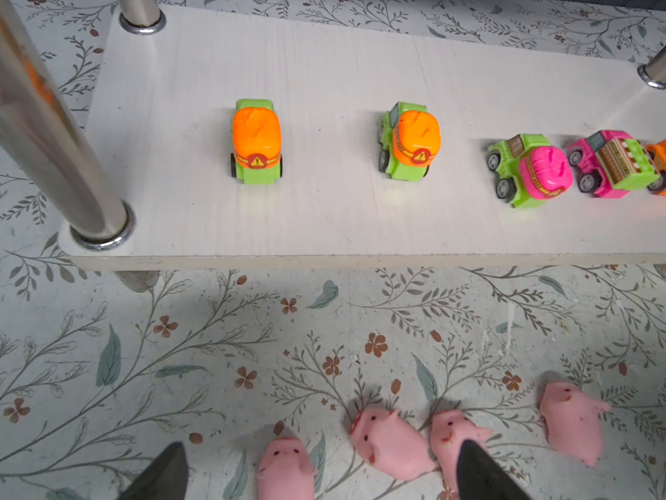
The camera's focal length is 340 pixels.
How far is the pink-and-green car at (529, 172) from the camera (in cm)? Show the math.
Actual size: about 4.5 cm
Endpoints: (516, 136), (541, 204)
Apparent size = sqrt((541 - 516)^2 + (204 - 136)^2) = 72 px
Depth = focal length * actual size / apparent size = 340 * 4.5 / 72 = 21.2 cm
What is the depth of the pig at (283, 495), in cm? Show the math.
Actual size: about 3.0 cm
Endpoints: (258, 495), (314, 495)
Apparent size = 314 - 258 = 56 px
Depth = focal length * actual size / apparent size = 340 * 3.0 / 56 = 18.2 cm
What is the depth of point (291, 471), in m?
0.184
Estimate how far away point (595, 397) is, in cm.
26.0
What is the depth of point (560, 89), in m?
0.300
